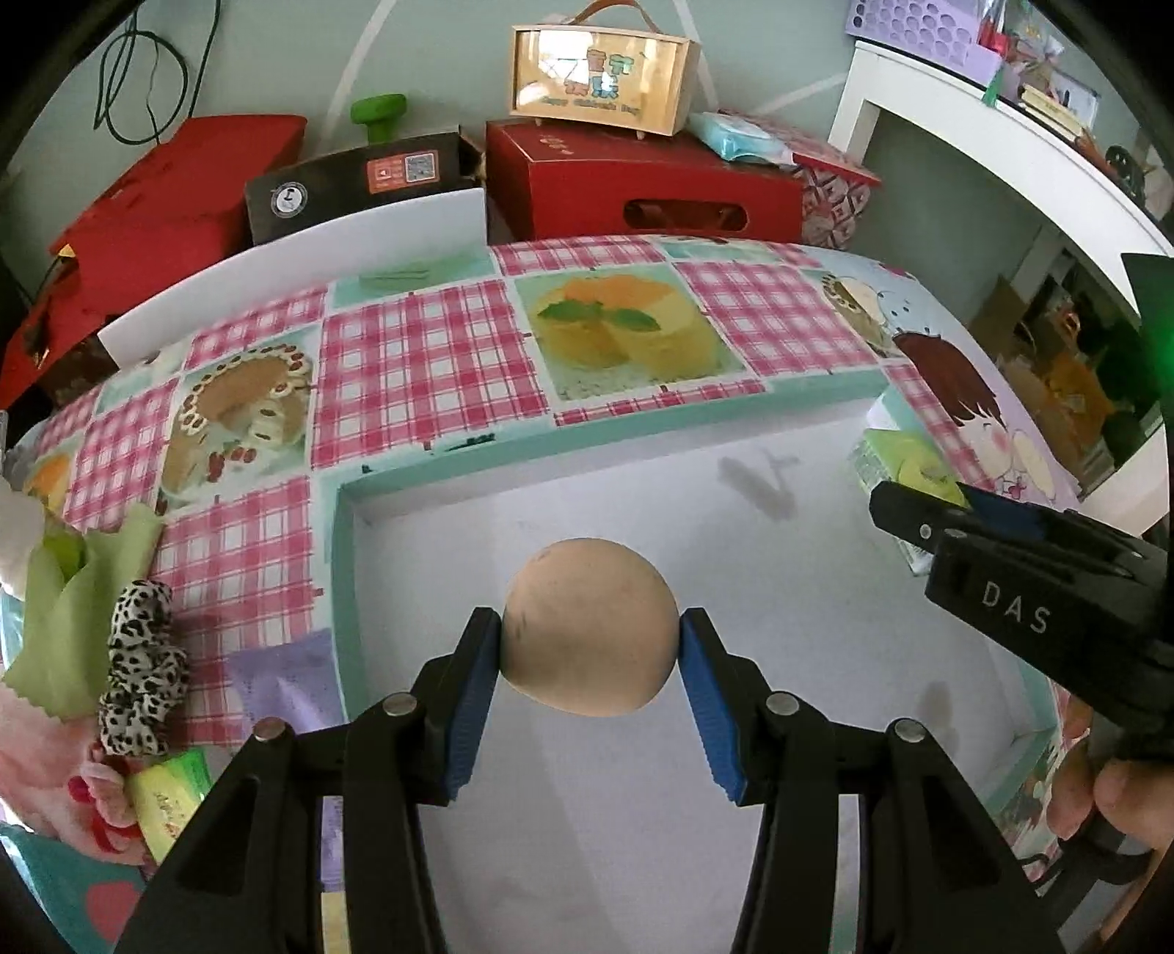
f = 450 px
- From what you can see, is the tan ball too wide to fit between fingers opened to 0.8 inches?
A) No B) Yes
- B)
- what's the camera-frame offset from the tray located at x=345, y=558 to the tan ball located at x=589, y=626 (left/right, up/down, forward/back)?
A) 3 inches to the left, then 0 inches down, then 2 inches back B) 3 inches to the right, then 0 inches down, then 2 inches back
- B)
